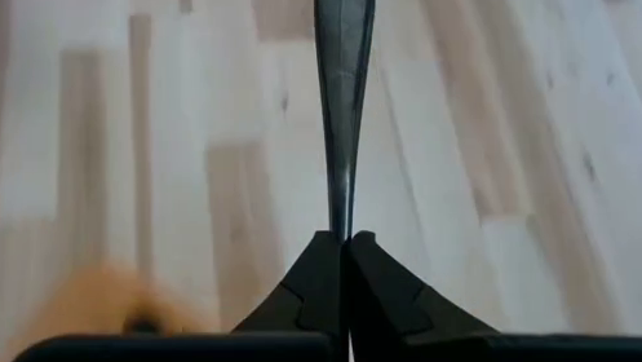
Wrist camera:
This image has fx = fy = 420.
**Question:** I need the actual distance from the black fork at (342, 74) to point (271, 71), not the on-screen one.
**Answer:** As the crow flies, the black fork at (342, 74) to point (271, 71) is 8 inches.

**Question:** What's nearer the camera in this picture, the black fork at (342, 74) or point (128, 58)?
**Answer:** Between the black fork at (342, 74) and point (128, 58), the one more in the foreground is the black fork at (342, 74).

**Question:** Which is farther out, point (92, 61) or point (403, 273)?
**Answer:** Checking point (92, 61) against point (403, 273), the farther from the camera turns out to be point (92, 61).

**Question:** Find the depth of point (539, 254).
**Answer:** In this image, the depth of point (539, 254) is roughly 12 inches.

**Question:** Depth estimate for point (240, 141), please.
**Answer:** From the lens, point (240, 141) is about 11 inches away.

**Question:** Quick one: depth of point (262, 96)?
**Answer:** From the viewpoint of this photo, point (262, 96) is 11 inches away.

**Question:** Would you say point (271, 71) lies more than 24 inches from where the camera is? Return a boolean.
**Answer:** false

